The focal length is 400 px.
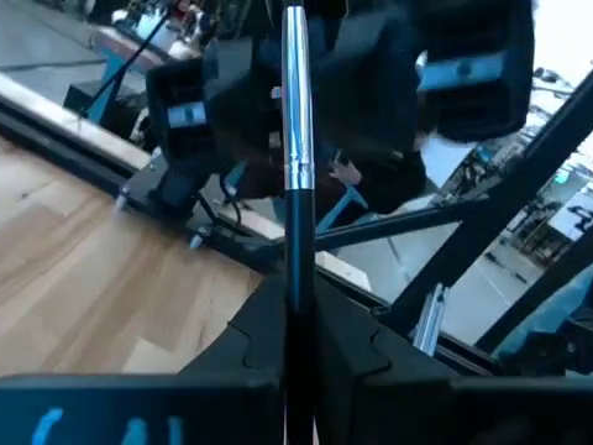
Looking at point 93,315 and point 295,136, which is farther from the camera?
point 93,315

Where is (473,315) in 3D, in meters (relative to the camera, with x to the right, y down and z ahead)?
(1.424, 0.756, 3.347)

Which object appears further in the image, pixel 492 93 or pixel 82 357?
pixel 82 357

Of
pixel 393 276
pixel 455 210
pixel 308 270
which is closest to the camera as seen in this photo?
pixel 308 270

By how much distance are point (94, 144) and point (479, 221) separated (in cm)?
53.2

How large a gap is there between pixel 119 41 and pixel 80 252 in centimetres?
124.8

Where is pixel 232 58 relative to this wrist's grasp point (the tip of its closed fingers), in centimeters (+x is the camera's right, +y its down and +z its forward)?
(-3.2, -10.0, 8.4)

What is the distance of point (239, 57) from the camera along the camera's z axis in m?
0.19

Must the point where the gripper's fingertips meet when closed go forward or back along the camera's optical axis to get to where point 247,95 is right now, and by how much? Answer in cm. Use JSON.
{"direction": "forward", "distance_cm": 8.1}

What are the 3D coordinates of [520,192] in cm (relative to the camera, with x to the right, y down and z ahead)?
(26.6, -3.6, 49.9)

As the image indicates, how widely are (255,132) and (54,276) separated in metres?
0.26

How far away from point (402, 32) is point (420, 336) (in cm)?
44.3

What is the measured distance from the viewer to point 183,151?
0.23 meters

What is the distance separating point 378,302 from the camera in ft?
2.01

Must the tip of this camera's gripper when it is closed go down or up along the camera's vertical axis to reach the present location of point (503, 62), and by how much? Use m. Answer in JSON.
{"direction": "up", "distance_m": 0.089}

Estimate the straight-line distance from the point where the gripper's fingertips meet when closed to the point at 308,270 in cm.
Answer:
2.1

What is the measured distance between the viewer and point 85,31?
4.31 meters

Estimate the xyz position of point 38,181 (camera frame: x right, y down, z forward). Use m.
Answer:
(-0.300, -0.048, 0.440)

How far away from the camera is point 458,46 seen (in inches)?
7.33

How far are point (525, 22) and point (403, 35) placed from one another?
5.0cm

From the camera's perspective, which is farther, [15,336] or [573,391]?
[15,336]

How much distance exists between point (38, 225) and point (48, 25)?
471.3 centimetres

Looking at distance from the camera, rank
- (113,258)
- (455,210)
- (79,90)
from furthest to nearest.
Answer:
(79,90), (455,210), (113,258)

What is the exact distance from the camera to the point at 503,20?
178 mm

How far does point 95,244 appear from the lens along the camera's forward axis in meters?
0.41

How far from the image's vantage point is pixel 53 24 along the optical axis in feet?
13.25

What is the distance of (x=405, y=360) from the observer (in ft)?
0.21
